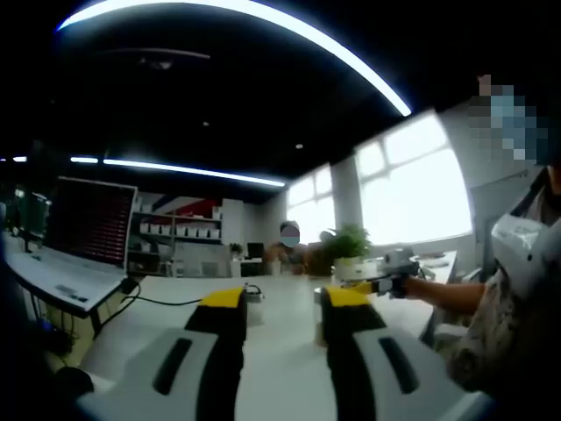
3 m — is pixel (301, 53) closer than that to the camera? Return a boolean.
True
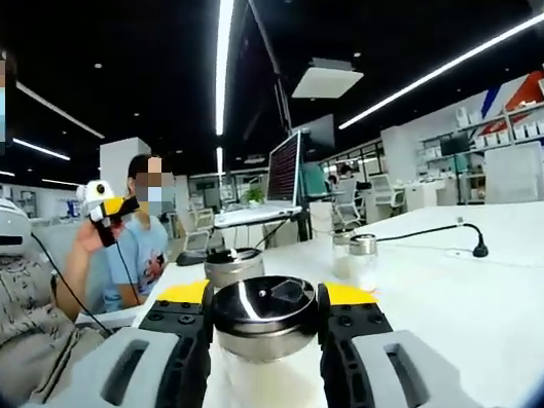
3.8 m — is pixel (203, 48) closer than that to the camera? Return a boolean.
True
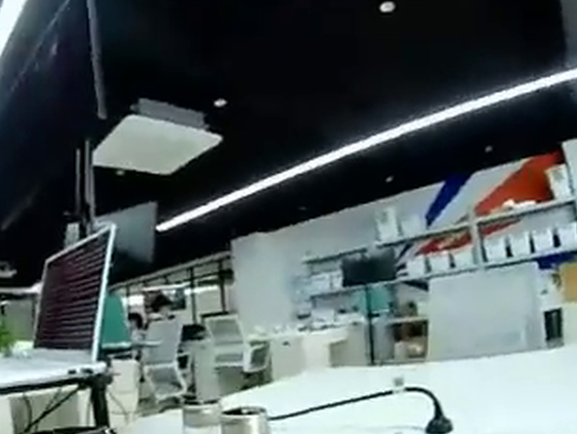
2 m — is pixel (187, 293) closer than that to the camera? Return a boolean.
False
